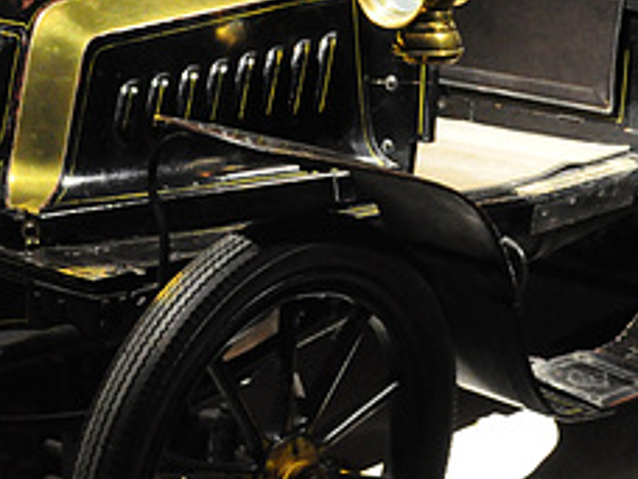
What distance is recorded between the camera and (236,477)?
2.40 metres

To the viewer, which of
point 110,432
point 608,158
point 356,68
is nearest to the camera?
point 110,432

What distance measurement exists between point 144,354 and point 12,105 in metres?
0.56

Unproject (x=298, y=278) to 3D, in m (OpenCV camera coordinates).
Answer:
(-0.03, 0.06, 2.35)

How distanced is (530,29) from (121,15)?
1.29m

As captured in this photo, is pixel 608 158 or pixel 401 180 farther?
pixel 608 158

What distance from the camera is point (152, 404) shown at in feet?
7.22

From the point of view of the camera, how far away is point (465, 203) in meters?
2.55

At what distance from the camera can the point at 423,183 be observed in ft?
8.14

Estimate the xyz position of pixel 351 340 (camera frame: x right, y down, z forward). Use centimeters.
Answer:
(5, 16, 257)

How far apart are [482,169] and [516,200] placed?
22 cm

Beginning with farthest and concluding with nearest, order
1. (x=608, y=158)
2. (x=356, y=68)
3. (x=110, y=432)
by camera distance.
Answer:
1. (x=608, y=158)
2. (x=356, y=68)
3. (x=110, y=432)

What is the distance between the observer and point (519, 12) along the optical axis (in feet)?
12.0

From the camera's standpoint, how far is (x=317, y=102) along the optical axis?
2.84 metres

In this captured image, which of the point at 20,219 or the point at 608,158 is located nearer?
the point at 20,219

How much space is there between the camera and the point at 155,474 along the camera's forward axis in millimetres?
2259

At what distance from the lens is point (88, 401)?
2.72 m

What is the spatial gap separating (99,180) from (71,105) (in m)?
0.13

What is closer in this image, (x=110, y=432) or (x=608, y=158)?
(x=110, y=432)

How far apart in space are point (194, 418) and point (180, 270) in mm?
224

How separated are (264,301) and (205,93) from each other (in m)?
0.51

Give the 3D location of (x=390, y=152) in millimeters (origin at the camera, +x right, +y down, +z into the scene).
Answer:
(128, -157, 2946)

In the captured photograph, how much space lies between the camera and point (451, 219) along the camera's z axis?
2.59 m
